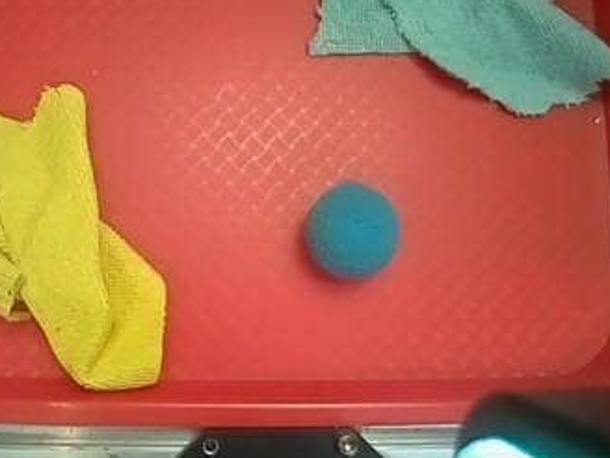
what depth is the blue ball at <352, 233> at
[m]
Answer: Somewhere near 0.250 meters.
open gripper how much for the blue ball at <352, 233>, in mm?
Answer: Something like 39 millimeters.
